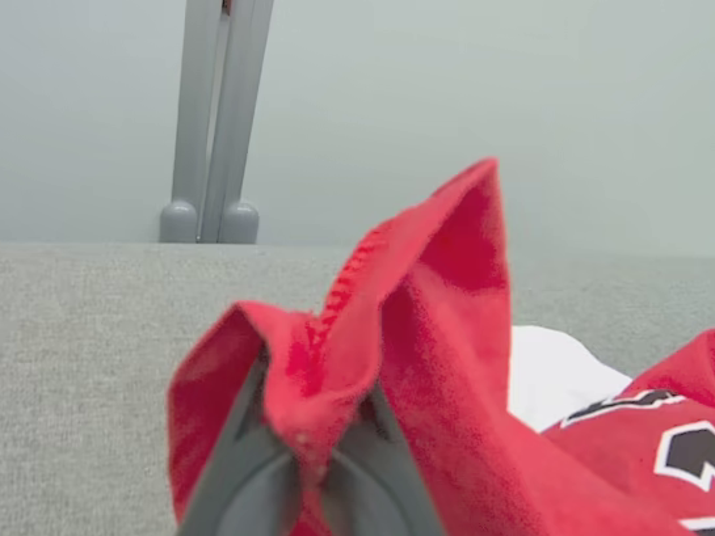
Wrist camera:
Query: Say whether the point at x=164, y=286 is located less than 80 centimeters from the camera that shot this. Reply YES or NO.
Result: YES.
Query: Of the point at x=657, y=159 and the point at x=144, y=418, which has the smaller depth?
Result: The point at x=144, y=418.
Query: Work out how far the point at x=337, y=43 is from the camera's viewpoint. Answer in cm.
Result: 64.7 centimeters.
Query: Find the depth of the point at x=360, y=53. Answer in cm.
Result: 66.0 centimeters.
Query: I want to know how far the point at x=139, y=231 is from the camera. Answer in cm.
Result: 67.6 centimeters.
